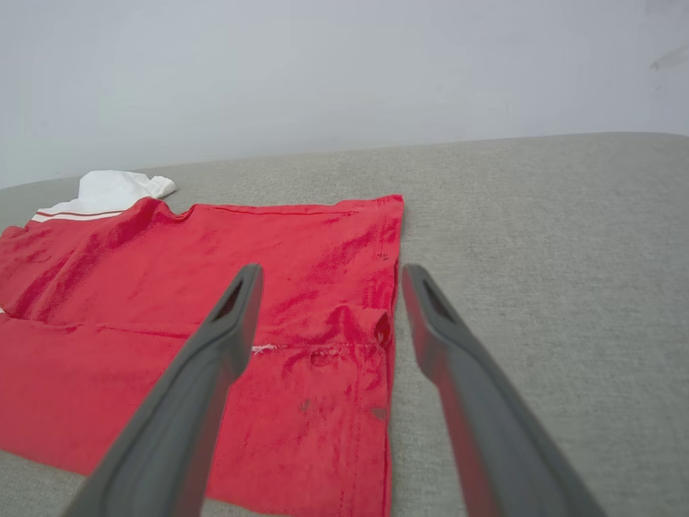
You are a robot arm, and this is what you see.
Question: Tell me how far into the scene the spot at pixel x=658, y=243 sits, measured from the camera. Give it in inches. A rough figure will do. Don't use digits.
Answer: Ten inches.

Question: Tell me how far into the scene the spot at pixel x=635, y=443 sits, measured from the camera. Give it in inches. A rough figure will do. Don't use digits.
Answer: Six inches.

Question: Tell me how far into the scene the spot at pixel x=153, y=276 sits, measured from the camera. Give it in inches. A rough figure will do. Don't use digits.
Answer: Eleven inches.

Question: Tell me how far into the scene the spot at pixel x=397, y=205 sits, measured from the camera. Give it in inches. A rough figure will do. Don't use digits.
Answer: Twelve inches.

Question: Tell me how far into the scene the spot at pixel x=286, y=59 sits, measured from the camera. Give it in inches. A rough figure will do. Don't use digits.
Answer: Twenty-one inches.

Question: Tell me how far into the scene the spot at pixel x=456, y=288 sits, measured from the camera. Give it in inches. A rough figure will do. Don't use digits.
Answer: Nine inches.

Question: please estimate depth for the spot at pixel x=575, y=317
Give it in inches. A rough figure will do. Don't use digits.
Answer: Eight inches.

